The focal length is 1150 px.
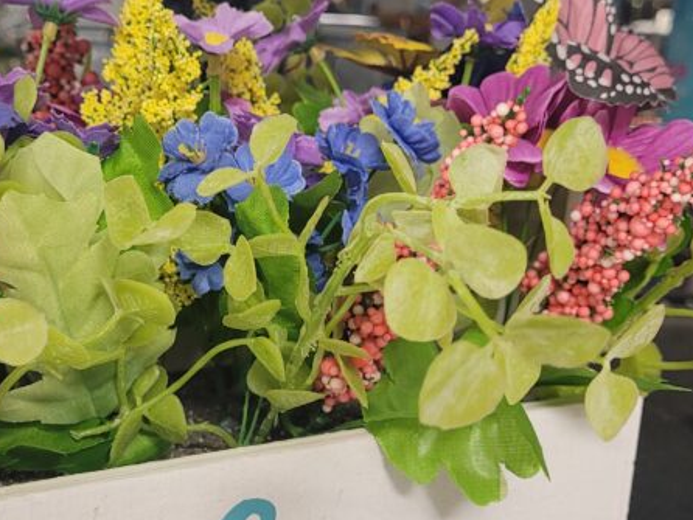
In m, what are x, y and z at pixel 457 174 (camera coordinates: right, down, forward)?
(0.03, -0.03, 0.37)

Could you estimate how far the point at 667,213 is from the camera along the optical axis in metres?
0.44

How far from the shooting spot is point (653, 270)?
0.49m

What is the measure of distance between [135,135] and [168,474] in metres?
0.13

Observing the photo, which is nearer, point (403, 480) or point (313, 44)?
point (403, 480)

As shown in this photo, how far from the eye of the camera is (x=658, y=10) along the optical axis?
2336 mm

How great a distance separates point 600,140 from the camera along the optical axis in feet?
1.21

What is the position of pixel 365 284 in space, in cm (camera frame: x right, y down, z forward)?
(1, 1, 40)

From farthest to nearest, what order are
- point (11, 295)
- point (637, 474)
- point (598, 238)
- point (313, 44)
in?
point (637, 474), point (313, 44), point (598, 238), point (11, 295)

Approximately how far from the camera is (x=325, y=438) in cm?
44

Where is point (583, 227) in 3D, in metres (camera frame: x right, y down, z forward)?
(0.09, -0.01, 0.45)

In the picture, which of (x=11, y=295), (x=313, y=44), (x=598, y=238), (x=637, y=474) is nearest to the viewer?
(x=11, y=295)

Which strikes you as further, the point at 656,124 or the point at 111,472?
the point at 656,124

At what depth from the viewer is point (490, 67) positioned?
58 cm

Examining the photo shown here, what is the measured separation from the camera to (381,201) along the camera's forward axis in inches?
14.8

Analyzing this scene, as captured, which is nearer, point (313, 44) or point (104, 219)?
point (104, 219)

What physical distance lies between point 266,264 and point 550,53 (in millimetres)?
137

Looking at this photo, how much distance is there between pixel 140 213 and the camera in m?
0.37

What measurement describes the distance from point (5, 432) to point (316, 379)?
122mm

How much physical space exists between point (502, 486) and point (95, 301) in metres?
0.17

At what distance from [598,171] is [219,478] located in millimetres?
170

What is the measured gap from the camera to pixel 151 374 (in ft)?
1.34

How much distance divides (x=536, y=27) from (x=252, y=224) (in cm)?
15
